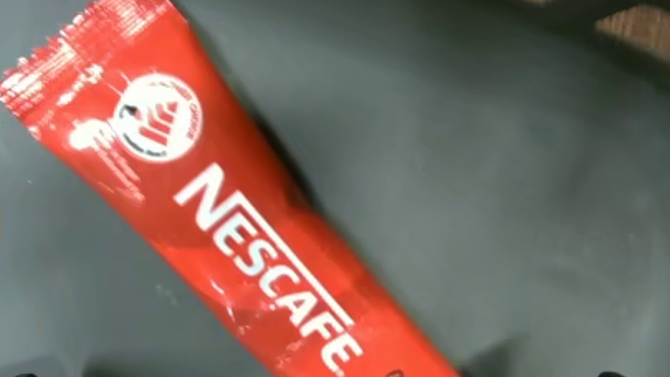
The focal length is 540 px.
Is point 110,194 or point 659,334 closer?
point 110,194

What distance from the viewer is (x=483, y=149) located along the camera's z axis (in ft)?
0.374

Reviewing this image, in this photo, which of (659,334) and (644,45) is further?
(659,334)

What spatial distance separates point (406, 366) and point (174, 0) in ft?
0.272

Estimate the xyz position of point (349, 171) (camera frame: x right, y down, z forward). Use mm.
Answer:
(3, -3, 110)

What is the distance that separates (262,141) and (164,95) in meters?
0.019

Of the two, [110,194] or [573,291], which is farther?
[573,291]

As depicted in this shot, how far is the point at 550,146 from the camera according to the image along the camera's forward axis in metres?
0.116

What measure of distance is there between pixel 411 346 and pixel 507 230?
0.033 metres

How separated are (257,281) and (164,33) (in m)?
0.048

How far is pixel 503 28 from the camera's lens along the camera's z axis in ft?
0.348

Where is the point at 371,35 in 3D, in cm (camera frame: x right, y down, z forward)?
(0.7, -3.0, 10.6)

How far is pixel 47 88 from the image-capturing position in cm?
9.3

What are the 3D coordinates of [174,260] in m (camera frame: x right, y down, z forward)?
(-0.030, 0.014, 0.100)

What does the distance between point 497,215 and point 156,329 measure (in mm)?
75

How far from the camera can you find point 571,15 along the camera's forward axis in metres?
0.095

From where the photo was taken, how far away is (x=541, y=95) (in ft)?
0.371

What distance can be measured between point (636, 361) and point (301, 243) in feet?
0.282

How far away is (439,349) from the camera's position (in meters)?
0.117

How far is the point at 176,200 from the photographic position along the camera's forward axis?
95 millimetres

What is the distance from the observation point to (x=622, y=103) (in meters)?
0.114
